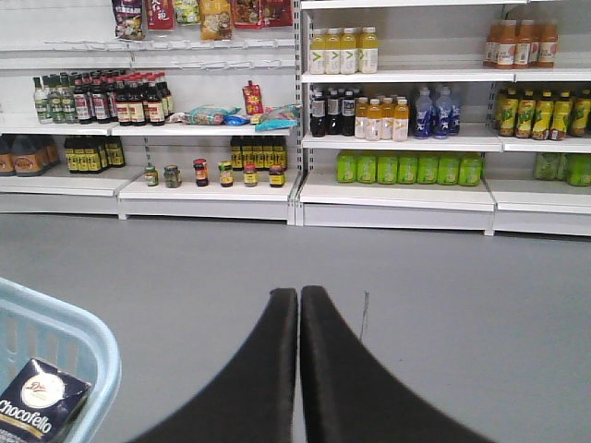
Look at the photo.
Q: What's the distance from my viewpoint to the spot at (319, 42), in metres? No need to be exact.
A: It's 1.97 metres away.
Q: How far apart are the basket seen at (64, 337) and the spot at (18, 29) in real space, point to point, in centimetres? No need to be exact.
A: About 275 centimetres, straight-line.
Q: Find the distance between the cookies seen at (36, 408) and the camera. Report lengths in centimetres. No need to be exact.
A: About 28 centimetres.
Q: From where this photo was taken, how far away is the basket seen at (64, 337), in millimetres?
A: 327 millimetres, roughly.
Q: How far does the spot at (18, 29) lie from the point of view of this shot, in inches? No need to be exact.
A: The depth is 98 inches.
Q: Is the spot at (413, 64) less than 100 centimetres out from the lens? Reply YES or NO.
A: NO
